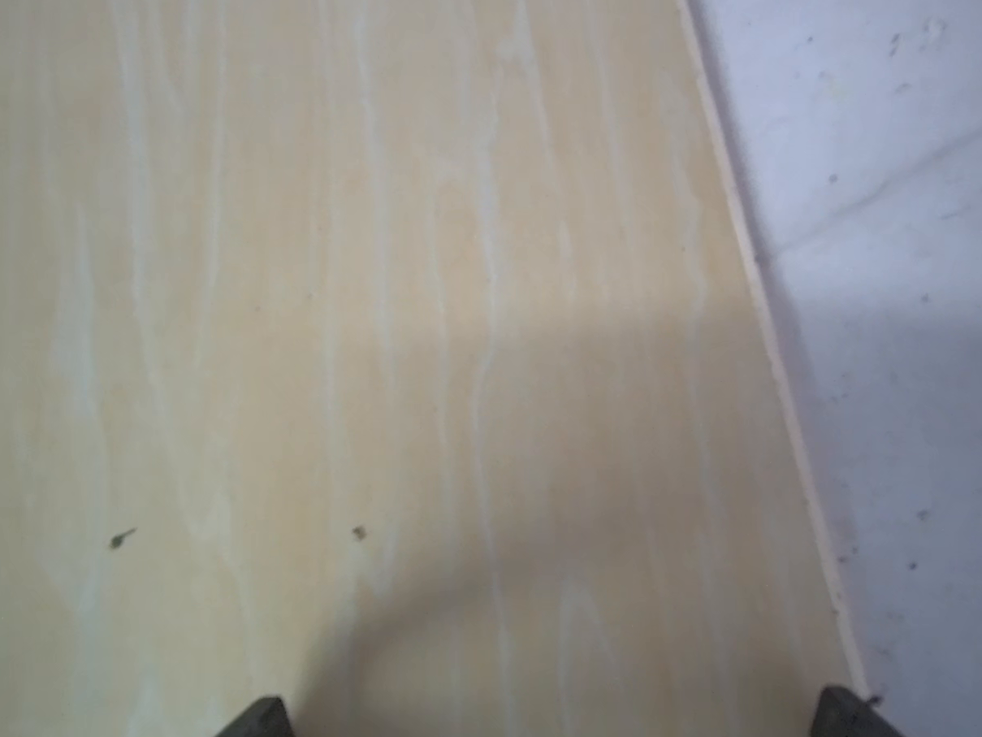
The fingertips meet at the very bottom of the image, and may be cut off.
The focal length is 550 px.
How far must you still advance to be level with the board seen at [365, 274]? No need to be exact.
Approx. 5 centimeters.
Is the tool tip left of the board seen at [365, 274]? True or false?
False
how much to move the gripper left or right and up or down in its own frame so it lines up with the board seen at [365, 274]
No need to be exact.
Left by 4 centimeters, up by 6 centimeters.
